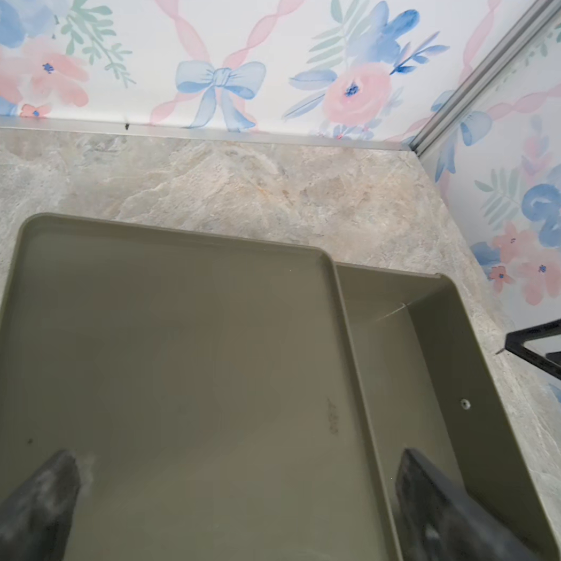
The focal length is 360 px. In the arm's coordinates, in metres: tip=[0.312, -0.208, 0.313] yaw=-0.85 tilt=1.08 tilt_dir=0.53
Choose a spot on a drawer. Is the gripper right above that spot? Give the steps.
Drawer: at (450, 356)
Going straight down, the gripper lands at: (176, 482)
Gap right in the image ~ 0.239 m
Gap up in the image ~ 0.092 m
Image right, in the arm's axes = (cos(yaw), sin(yaw)) = (cos(-0.85), sin(-0.85)) = (0.660, -0.751)
Image up, in the arm's axes = (-sin(yaw), cos(yaw)) = (0.751, 0.660)
Move = gap right * image right + gap up * image up = 0.239 * (0.660, -0.751) + 0.092 * (0.751, 0.660) = (0.227, -0.119) m
Target = tip + move = (0.312, -0.208) + (0.227, -0.119) = (0.539, -0.327) m
Distance to move = sqrt(0.227**2 + (-0.119)**2) = 0.256 m
Lined up (within 0.02 m)? 0.256 >= 0.02, so no
